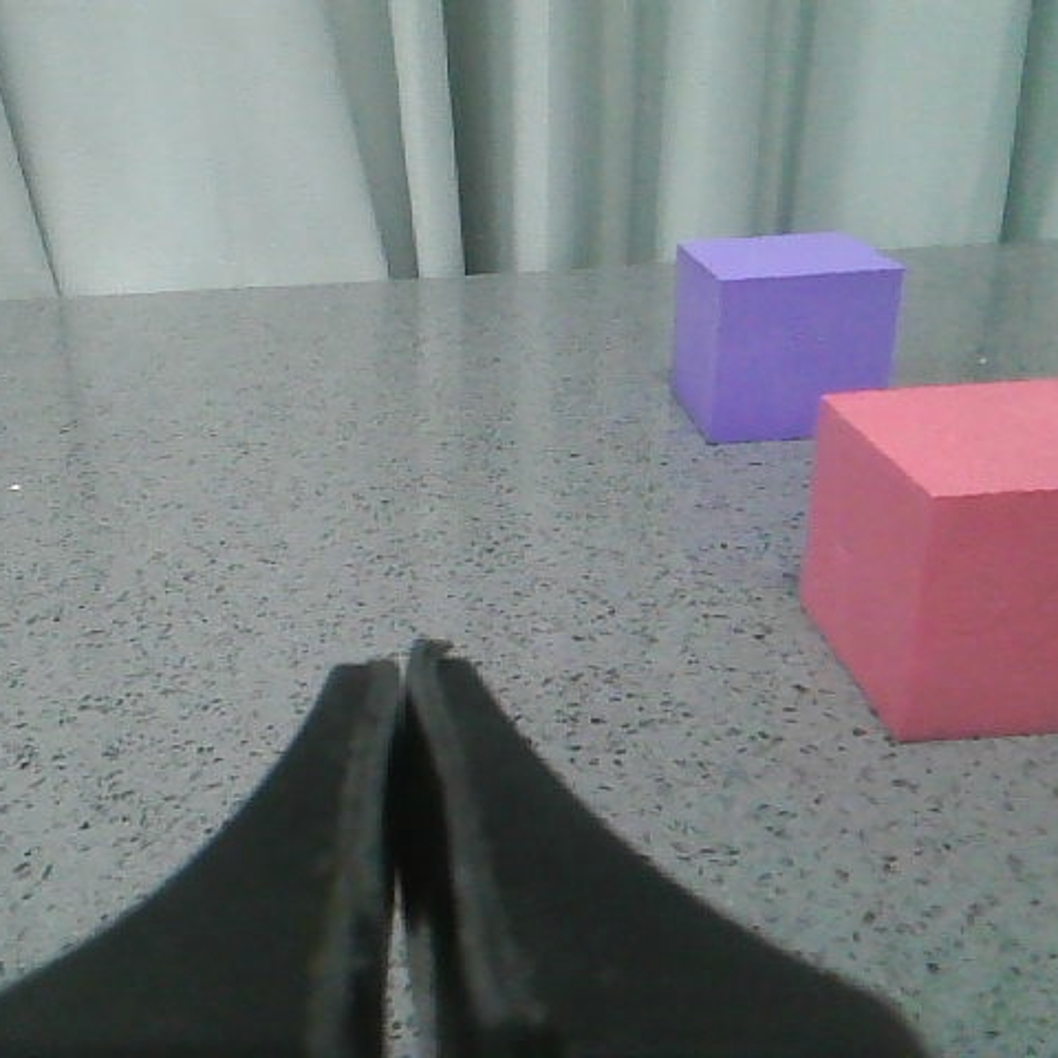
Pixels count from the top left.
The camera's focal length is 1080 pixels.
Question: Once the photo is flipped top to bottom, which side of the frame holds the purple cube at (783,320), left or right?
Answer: Right

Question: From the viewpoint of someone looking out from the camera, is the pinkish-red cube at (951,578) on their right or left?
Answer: Right

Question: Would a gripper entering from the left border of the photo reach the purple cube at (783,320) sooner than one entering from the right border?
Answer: No

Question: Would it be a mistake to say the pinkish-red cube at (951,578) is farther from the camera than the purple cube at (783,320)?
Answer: Yes

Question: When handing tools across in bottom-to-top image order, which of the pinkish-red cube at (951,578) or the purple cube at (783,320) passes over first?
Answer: The pinkish-red cube

